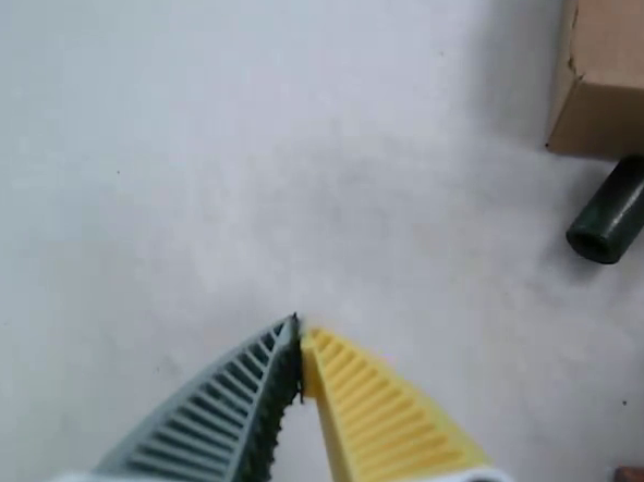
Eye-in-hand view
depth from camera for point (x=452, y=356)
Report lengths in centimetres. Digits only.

16.8

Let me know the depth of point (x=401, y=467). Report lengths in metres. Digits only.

0.081

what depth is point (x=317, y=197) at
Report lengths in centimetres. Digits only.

20.4

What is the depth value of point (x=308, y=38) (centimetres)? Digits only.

24.4

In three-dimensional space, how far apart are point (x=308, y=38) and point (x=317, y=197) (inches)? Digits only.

3.6

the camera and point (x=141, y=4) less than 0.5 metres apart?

Yep.

